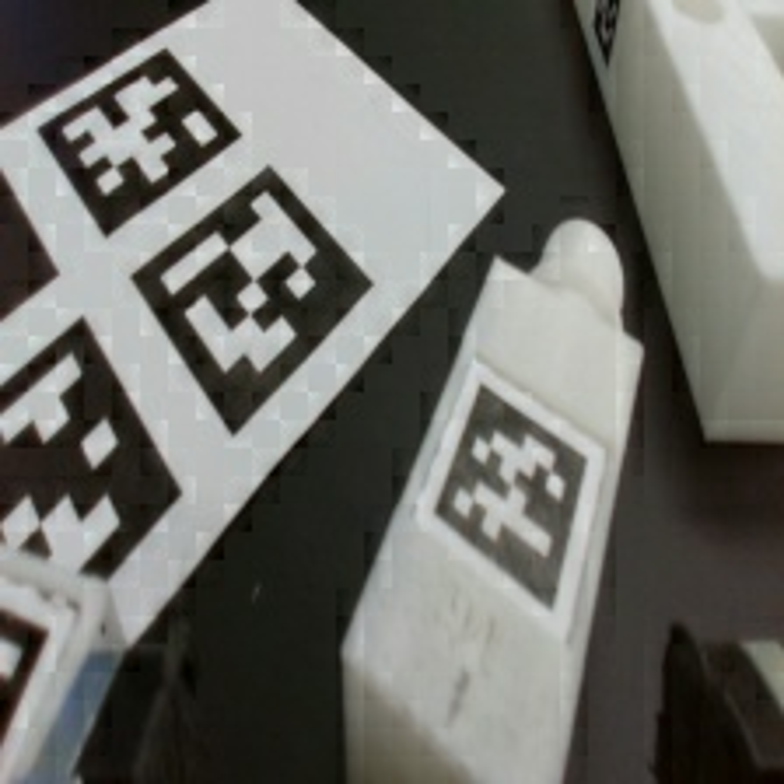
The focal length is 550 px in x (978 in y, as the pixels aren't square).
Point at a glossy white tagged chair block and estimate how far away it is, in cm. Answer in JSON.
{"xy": [463, 649], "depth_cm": 7.9}
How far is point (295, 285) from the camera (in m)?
0.157
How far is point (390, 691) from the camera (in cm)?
7.6
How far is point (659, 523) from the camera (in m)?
0.127
